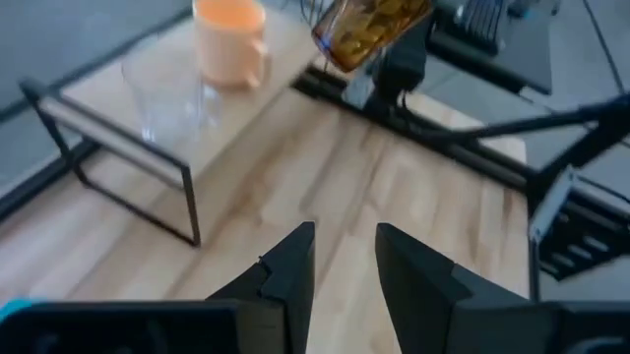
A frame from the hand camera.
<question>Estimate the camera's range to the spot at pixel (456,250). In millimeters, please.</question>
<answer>543mm.</answer>
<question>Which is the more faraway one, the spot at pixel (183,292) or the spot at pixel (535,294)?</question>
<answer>The spot at pixel (535,294).</answer>
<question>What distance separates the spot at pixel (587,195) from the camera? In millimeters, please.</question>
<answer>604mm.</answer>
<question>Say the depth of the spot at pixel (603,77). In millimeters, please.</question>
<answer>2931mm.</answer>
